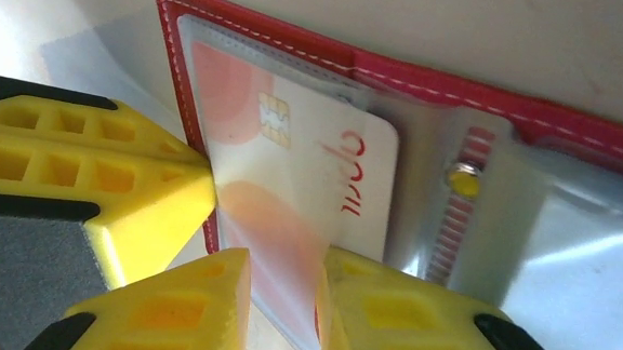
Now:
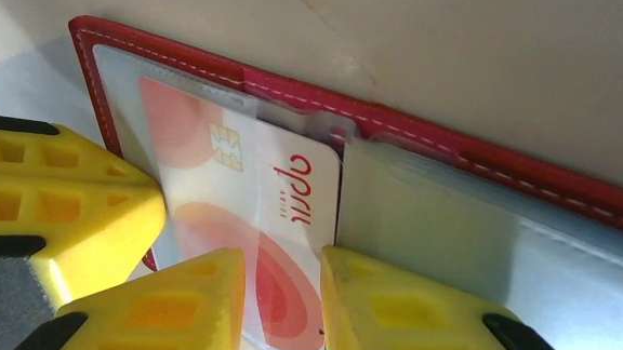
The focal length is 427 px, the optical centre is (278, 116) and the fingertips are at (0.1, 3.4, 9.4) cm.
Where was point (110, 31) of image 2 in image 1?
[198, 2]
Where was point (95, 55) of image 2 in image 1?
[179, 28]
